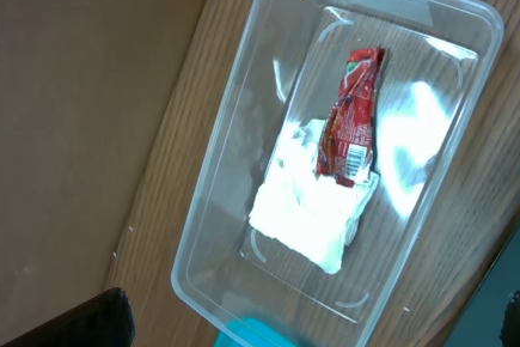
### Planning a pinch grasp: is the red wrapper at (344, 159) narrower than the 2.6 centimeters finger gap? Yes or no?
No.

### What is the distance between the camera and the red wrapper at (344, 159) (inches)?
14.0 inches.

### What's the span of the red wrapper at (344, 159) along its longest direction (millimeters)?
129 millimeters.

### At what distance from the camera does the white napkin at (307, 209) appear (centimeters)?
38.9 centimeters.

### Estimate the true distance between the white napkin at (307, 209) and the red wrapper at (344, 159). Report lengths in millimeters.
69 millimeters.

